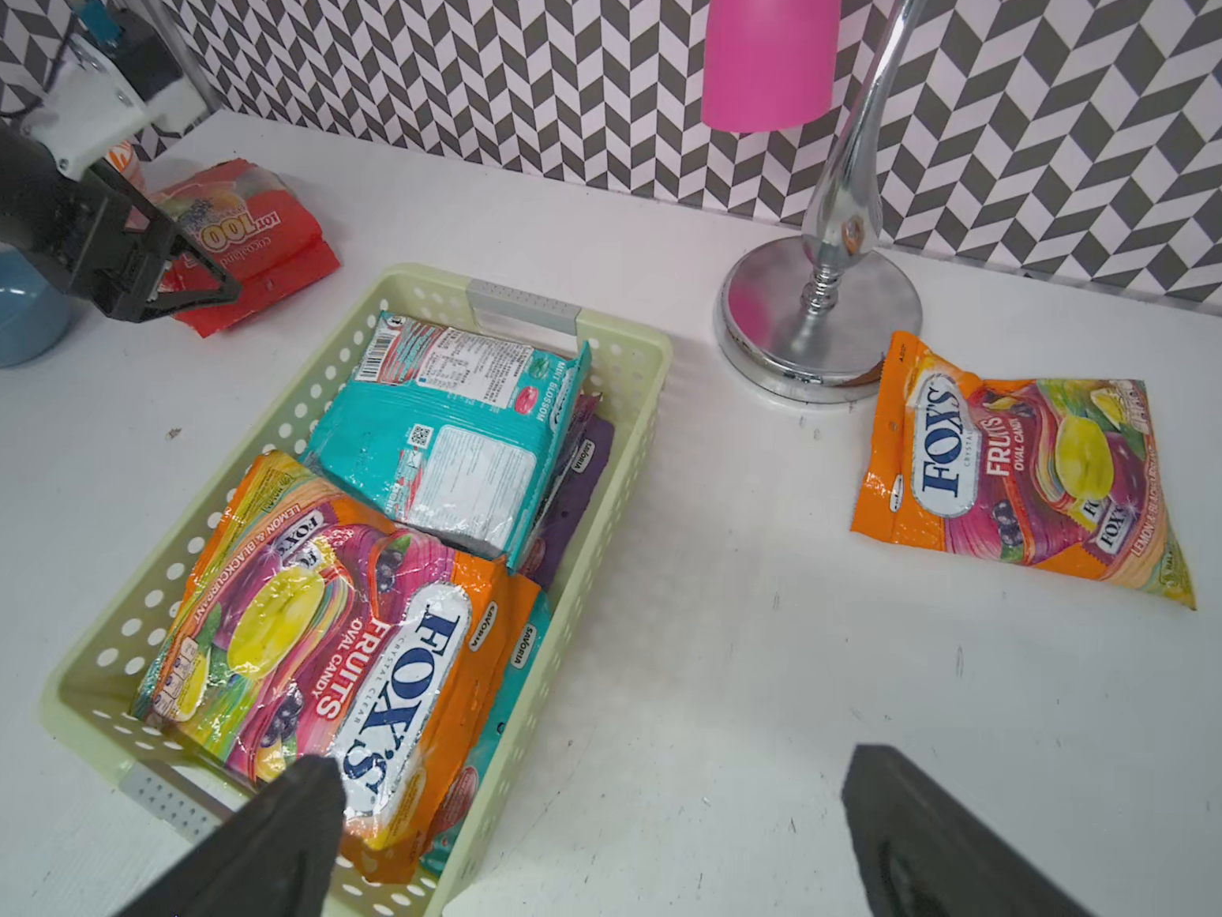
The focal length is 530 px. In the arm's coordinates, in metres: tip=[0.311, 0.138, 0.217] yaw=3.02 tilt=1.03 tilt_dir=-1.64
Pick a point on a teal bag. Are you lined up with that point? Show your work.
Teal bag: at (447, 429)
Going straight down, the gripper lands at: (604, 807)
Error right in the image ≈ -0.085 m
Error up in the image ≈ 0.176 m
Image right, in the arm's axes = (cos(yaw), sin(yaw)) = (cos(3.02), sin(3.02)) = (-0.993, 0.121)
Image up, in the arm's axes = (-sin(yaw), cos(yaw)) = (-0.121, -0.993)
Move = error right × image right + error up × image up = -0.085 × (-0.993, 0.121) + 0.176 × (-0.121, -0.993) = (0.063, -0.185) m
Goal = tip + move = (0.311, 0.138) + (0.063, -0.185) = (0.374, -0.047) m
Length of the move = √(0.063² + (-0.185)²) = 0.195 m
Lined up (within 0.02 m)? 0.195 ≥ 0.02, so no
